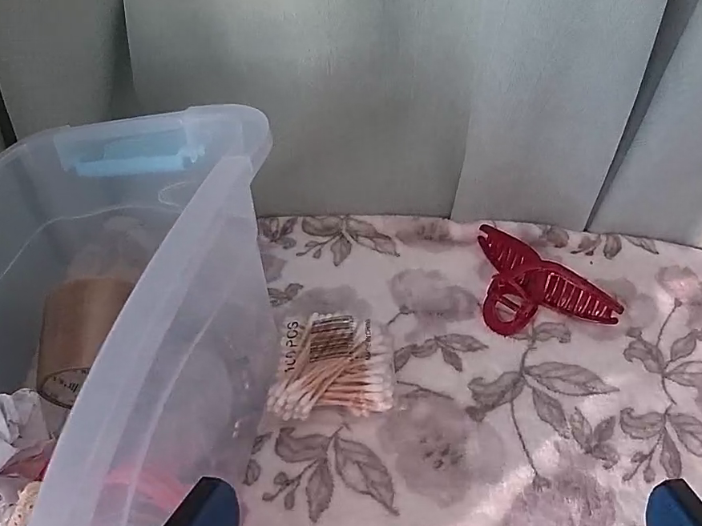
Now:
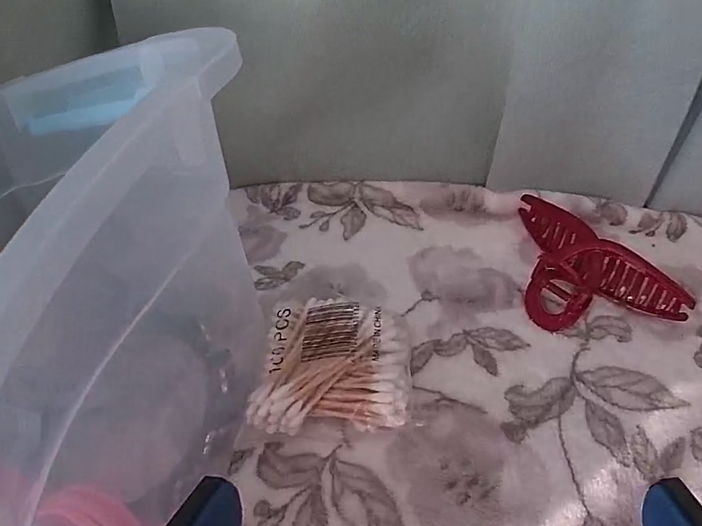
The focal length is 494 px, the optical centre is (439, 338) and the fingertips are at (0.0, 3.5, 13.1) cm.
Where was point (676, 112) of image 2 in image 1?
[607, 152]
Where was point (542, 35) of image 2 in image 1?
[494, 95]
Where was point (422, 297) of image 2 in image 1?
[401, 311]
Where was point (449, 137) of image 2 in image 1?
[419, 178]
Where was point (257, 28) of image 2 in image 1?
[262, 89]
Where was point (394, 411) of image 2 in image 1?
[383, 398]
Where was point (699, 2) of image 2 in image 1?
[622, 65]
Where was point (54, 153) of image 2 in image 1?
[98, 193]
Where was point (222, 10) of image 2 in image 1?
[231, 71]
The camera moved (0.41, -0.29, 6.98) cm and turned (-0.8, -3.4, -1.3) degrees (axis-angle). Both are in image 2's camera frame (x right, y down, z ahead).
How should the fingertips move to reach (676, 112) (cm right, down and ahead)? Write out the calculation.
Same point in image 1: (607, 152)
Lens distortion: too large to triangulate
Estimated depth ≈ 22.5 cm
Right of the camera ≈ 12.8 cm
Down from the camera ≈ -12.3 cm
From the fingertips = (right, down, depth) - fingertips = (12.8, -12.3, 22.5) - (0.0, 3.5, 13.1) = (12.8, -15.8, 9.4) cm
Is that point where the fingertips would close? no
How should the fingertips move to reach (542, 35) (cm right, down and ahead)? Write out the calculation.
Same point in image 1: (494, 95)
Lens distortion: too large to triangulate
Estimated depth ≈ 20.4 cm
Right of the camera ≈ 5.0 cm
Down from the camera ≈ -14.8 cm
From the fingertips = (right, down, depth) - fingertips = (5.0, -14.8, 20.4) - (0.0, 3.5, 13.1) = (5.0, -18.3, 7.3) cm
Is that point where the fingertips would close? no
